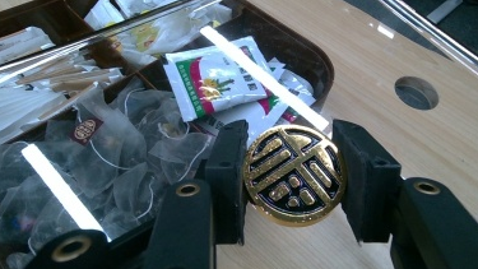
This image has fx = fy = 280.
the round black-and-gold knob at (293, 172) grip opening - 3.2cm.
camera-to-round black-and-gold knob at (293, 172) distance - 8.7cm.
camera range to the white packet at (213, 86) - 21.6cm.
